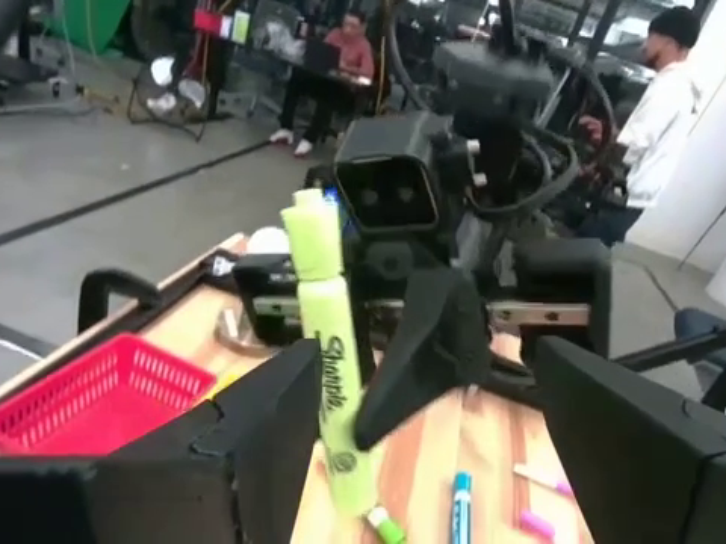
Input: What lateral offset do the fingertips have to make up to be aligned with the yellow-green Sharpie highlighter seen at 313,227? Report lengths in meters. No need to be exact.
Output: left by 0.03
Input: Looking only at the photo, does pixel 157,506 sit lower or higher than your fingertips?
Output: lower
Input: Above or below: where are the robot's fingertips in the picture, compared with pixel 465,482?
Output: above
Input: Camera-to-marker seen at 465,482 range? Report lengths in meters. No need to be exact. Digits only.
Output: 0.51
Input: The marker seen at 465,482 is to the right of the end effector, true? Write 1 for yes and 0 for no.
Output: 1
